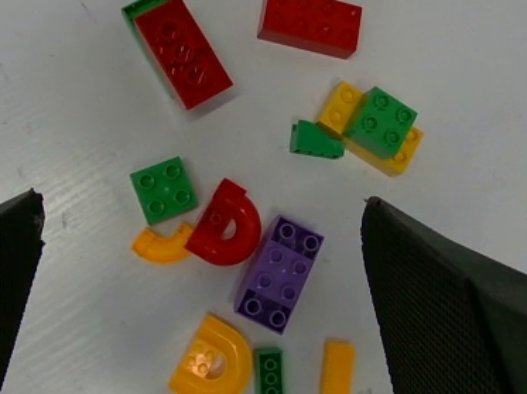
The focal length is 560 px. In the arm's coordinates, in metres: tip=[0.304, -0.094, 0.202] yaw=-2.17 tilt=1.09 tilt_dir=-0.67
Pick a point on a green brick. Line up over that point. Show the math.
Green brick: pixel (382, 120)
Where the gripper would land: (170, 232)
Gap right in the picture ~ 0.124 m
Gap up in the picture ~ 0.068 m
Picture right, in the arm's axes = (cos(yaw), sin(yaw)) = (cos(-2.17), sin(-2.17)) = (-0.564, -0.826)
Picture up, in the arm's axes = (-sin(yaw), cos(yaw)) = (0.826, -0.564)
Move = gap right * picture right + gap up * picture up = 0.124 * (-0.564, -0.826) + 0.068 * (0.826, -0.564) = (-0.014, -0.141) m
New position = tip + move = (0.304, -0.094) + (-0.014, -0.141) = (0.290, -0.235) m
Length of the move = sqrt((-0.014)**2 + (-0.141)**2) = 0.142 m
Lined up to begin with (within 0.02 m)? 0.142 >= 0.02, so no
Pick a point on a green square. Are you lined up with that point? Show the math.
Green square: pixel (163, 188)
Where the gripper would land: (170, 232)
Gap right in the picture ~ -0.005 m
Gap up in the picture ~ 0.025 m
Picture right, in the arm's axes = (cos(yaw), sin(yaw)) = (cos(-2.17), sin(-2.17)) = (-0.564, -0.826)
Picture up, in the arm's axes = (-sin(yaw), cos(yaw)) = (0.826, -0.564)
Move = gap right * picture right + gap up * picture up = -0.005 * (-0.564, -0.826) + 0.025 * (0.826, -0.564) = (0.023, -0.010) m
New position = tip + move = (0.304, -0.094) + (0.023, -0.010) = (0.327, -0.104) m
Length of the move = sqrt(0.023**2 + (-0.010)**2) = 0.025 m
Lined up (within 0.02 m)? 0.025 >= 0.02, so no
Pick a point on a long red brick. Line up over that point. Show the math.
Long red brick: pixel (184, 50)
Where the gripper would land: (170, 232)
Gap right in the picture ~ 0.004 m
Gap up in the picture ~ 0.107 m
Picture right, in the arm's axes = (cos(yaw), sin(yaw)) = (cos(-2.17), sin(-2.17)) = (-0.564, -0.826)
Picture up, in the arm's axes = (-sin(yaw), cos(yaw)) = (0.826, -0.564)
Move = gap right * picture right + gap up * picture up = 0.004 * (-0.564, -0.826) + 0.107 * (0.826, -0.564) = (0.086, -0.064) m
New position = tip + move = (0.304, -0.094) + (0.086, -0.064) = (0.390, -0.158) m
Length of the move = sqrt(0.086**2 + (-0.064)**2) = 0.107 m
Lined up to begin with (within 0.02 m)? 0.107 >= 0.02, so no
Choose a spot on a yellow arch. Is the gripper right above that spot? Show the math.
Yellow arch: pixel (212, 360)
Where the gripper would land: (170, 232)
Gap right in the picture ~ 0.027 m
Gap up in the picture ~ -0.075 m
Picture right, in the arm's axes = (cos(yaw), sin(yaw)) = (cos(-2.17), sin(-2.17)) = (-0.564, -0.826)
Picture up, in the arm's axes = (-sin(yaw), cos(yaw)) = (0.826, -0.564)
Move = gap right * picture right + gap up * picture up = 0.027 * (-0.564, -0.826) + (-0.075) * (0.826, -0.564) = (-0.077, 0.020) m
New position = tip + move = (0.304, -0.094) + (-0.077, 0.020) = (0.227, -0.074) m
Length of the move = sqrt((-0.077)**2 + 0.020**2) = 0.080 m
Lined up (within 0.02 m)? 0.080 >= 0.02, so no
